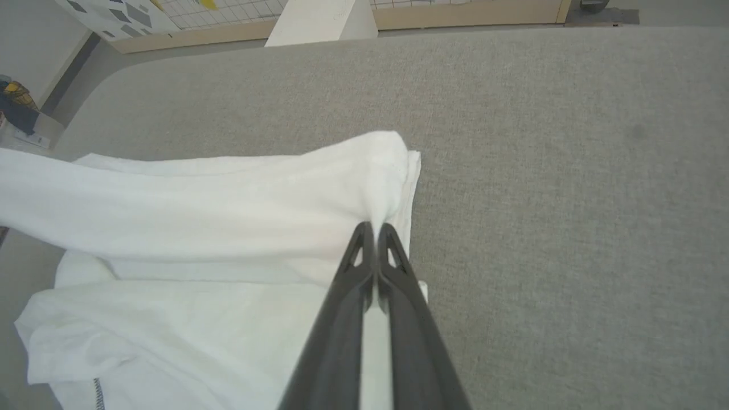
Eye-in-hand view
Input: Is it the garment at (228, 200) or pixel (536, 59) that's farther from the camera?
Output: pixel (536, 59)
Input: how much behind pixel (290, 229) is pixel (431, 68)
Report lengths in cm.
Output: 8.2 cm
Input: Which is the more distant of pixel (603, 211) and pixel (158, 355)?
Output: pixel (158, 355)
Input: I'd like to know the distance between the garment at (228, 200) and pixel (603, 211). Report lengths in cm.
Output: 23.5 cm
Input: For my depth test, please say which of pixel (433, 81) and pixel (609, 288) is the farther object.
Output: pixel (433, 81)
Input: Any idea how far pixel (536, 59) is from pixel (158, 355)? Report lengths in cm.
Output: 36.6 cm
